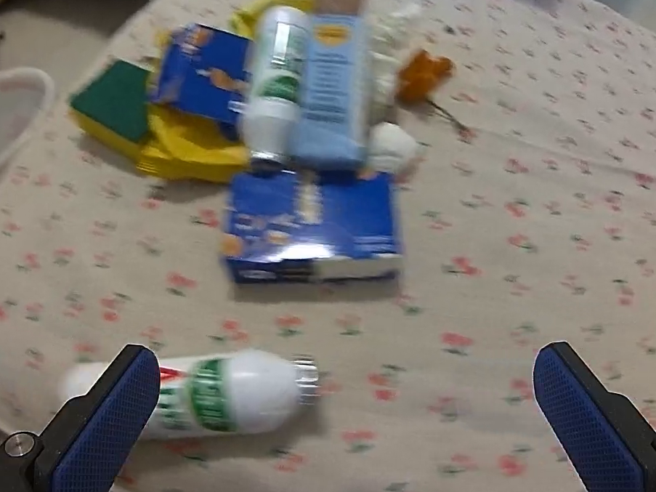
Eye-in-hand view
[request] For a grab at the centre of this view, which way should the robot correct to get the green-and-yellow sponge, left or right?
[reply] Left
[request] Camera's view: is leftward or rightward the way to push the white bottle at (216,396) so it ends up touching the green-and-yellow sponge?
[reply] Leftward
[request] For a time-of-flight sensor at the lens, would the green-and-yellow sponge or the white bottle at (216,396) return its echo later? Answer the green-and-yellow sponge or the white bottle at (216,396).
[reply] The green-and-yellow sponge
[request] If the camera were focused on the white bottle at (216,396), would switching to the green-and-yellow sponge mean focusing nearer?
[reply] No
